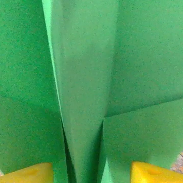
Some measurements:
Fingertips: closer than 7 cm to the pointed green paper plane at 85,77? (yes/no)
yes
